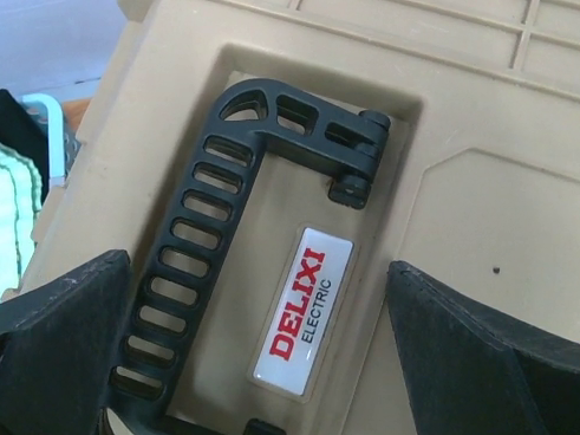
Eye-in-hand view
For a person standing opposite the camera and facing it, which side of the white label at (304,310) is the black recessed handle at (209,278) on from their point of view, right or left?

right

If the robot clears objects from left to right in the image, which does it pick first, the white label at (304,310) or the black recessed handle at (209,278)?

the black recessed handle

